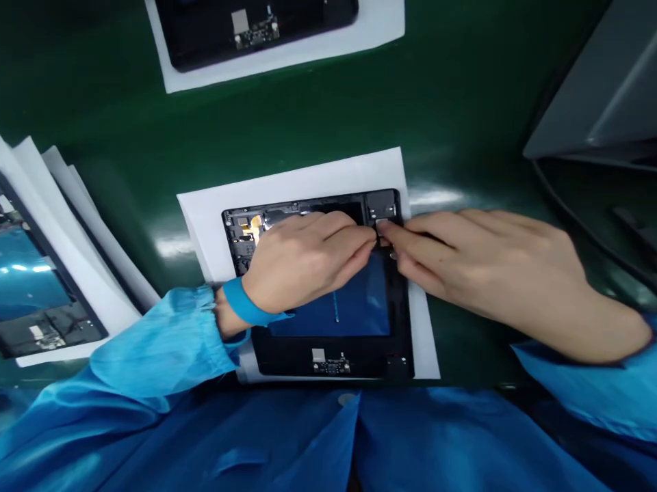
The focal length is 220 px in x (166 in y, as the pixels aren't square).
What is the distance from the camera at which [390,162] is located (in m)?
0.19

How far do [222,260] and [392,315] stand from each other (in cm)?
18.0

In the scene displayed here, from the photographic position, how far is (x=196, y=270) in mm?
220

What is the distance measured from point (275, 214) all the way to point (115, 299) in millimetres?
192

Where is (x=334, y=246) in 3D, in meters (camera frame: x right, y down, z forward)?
(0.003, 0.000, 0.148)

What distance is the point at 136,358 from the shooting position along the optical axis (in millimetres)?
148

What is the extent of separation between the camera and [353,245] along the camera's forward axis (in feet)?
0.51

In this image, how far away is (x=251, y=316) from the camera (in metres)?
0.17

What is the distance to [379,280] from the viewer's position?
218 millimetres

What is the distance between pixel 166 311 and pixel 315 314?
0.448 feet

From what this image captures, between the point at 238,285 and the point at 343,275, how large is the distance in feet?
0.29

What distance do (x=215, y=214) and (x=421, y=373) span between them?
11.17 inches

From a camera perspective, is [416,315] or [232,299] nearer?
[232,299]

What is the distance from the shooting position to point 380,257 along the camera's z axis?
0.21 m

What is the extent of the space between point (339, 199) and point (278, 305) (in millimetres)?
129

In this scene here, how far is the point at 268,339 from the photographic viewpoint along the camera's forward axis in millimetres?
227

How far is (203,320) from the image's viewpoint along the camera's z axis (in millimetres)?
164

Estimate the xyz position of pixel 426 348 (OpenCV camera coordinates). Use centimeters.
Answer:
(9.0, 12.8, 22.8)

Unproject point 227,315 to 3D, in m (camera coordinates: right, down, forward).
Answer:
(-0.083, 0.077, 0.169)

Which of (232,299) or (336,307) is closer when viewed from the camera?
(232,299)
